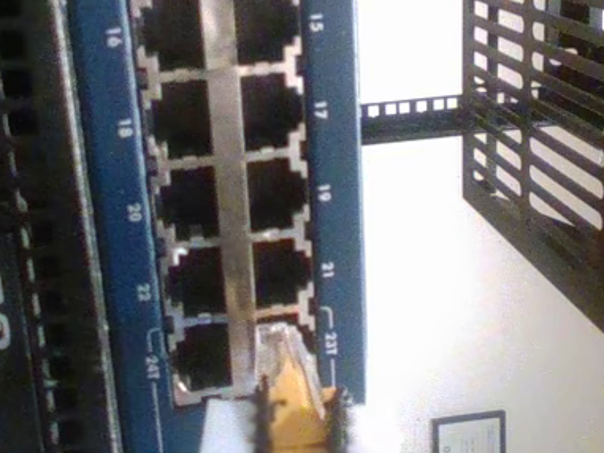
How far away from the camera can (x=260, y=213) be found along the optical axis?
0.161 metres

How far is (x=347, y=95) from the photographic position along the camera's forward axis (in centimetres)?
15.7

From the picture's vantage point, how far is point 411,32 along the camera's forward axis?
99.2cm

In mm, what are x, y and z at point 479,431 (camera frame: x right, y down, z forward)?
(655, 758, 3579)

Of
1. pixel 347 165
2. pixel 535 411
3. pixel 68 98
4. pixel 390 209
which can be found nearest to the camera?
pixel 68 98

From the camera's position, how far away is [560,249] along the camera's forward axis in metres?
0.466

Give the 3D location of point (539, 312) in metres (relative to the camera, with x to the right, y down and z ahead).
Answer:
(0.789, 0.287, 3.209)

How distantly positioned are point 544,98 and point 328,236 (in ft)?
1.110

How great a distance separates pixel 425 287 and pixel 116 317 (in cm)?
287.1

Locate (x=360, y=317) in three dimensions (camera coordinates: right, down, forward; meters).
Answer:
(0.010, 0.016, 0.170)

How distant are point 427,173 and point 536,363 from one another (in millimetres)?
920

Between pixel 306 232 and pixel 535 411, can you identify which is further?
pixel 535 411

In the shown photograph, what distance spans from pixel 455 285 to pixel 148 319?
2907 millimetres

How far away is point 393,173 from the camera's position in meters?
2.861

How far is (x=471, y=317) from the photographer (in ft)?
10.127

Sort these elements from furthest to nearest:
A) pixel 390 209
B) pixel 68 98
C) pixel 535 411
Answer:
1. pixel 535 411
2. pixel 390 209
3. pixel 68 98

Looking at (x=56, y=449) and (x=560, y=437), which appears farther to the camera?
(x=560, y=437)

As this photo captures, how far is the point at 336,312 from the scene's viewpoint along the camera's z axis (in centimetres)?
16.9

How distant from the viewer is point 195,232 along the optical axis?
0.524 ft

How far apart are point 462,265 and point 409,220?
235 millimetres

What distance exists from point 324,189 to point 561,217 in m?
0.330

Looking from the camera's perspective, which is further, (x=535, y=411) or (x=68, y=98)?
(x=535, y=411)

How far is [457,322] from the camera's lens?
3075mm
